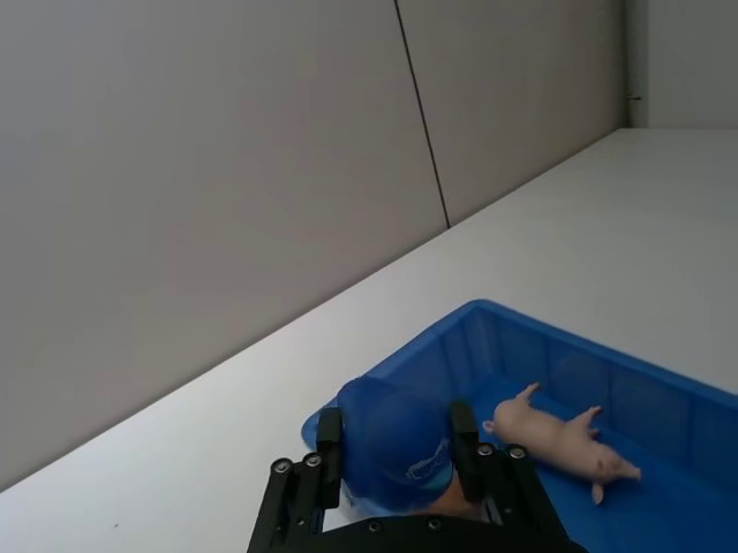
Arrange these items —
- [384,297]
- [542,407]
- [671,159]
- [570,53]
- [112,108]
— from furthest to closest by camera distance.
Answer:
[570,53] → [671,159] → [384,297] → [112,108] → [542,407]

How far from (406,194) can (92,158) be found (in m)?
0.37

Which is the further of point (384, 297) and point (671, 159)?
point (671, 159)

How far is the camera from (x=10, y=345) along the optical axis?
1.358 ft

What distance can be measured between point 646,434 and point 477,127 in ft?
1.62

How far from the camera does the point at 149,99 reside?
1.414ft

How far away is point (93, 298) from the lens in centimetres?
44.3

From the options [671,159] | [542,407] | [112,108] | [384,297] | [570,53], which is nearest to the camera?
[542,407]

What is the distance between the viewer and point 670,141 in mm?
713

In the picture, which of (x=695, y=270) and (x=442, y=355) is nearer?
(x=442, y=355)

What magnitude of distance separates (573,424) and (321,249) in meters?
0.36

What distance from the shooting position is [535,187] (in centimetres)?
70.9

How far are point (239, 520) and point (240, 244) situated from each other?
0.28 meters

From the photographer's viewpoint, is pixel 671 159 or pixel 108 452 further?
pixel 671 159

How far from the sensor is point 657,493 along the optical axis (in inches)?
10.52

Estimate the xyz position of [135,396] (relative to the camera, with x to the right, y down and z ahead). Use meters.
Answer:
(-0.254, 0.138, 0.487)

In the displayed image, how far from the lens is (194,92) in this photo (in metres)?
0.45

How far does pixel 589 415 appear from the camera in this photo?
0.29 meters

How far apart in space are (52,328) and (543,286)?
49.0cm

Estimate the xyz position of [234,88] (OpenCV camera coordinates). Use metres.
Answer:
(-0.142, -0.189, 0.471)

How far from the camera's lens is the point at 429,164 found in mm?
635

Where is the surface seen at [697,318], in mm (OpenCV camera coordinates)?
(275, 41, 379)

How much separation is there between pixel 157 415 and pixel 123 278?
0.475 ft
